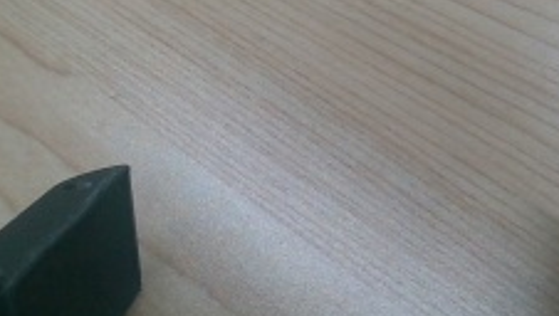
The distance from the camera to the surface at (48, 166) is 11.5 cm.
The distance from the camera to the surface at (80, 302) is 7.1 cm.
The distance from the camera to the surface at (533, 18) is 12.7 cm.
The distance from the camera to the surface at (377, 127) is 11.5 cm.
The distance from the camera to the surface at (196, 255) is 10.4 cm.
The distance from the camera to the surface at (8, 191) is 11.3 cm.
